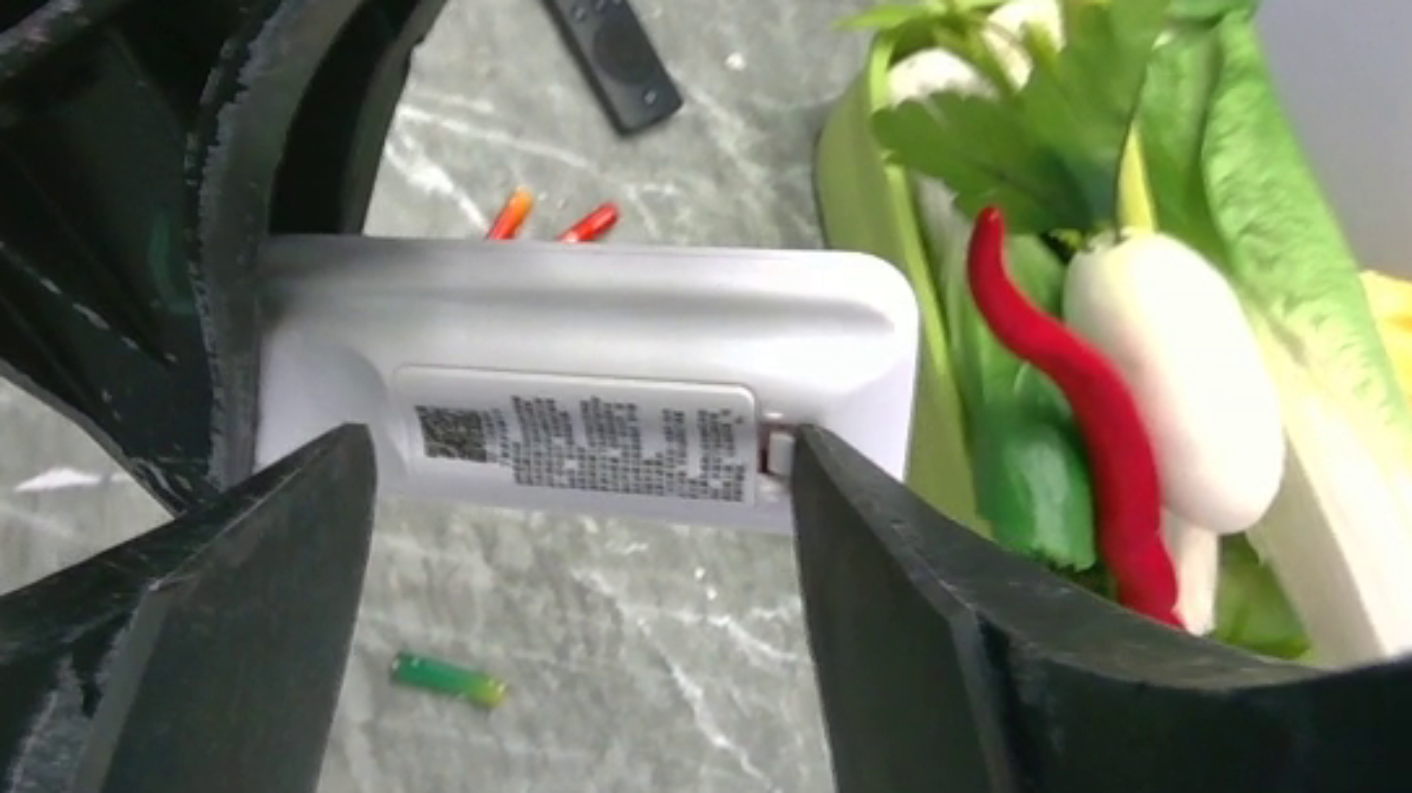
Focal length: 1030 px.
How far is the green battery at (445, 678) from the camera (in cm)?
39.5
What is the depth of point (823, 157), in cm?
51.4
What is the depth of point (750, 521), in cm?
15.3
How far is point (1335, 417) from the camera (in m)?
0.40
